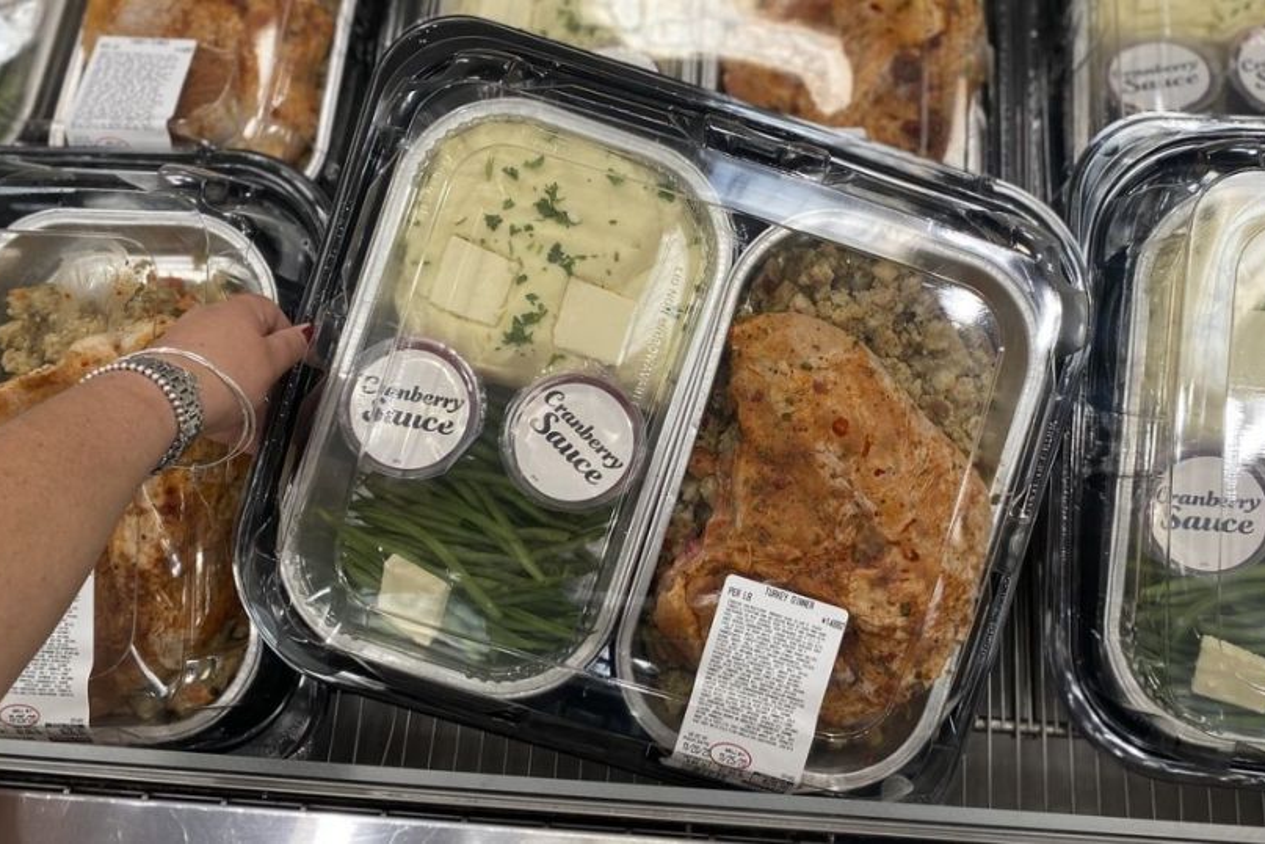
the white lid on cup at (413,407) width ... 7 centimetres
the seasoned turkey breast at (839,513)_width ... 17 centimetres
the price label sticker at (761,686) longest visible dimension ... 10 centimetres
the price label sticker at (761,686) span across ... 6 centimetres
